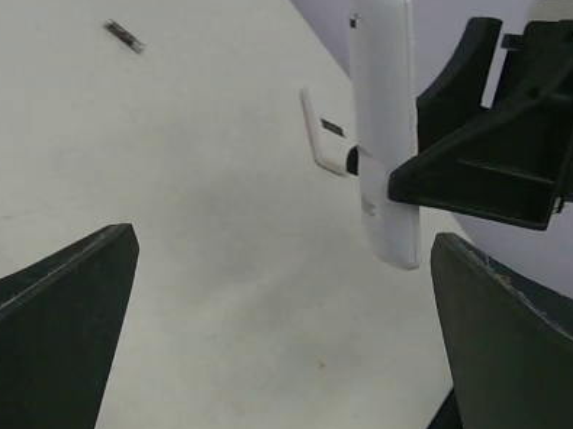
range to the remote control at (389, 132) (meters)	0.26
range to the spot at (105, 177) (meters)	0.45
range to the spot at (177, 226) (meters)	0.47
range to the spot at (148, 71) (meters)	0.55
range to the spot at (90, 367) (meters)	0.12
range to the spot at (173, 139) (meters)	0.52
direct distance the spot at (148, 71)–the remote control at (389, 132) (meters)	0.36
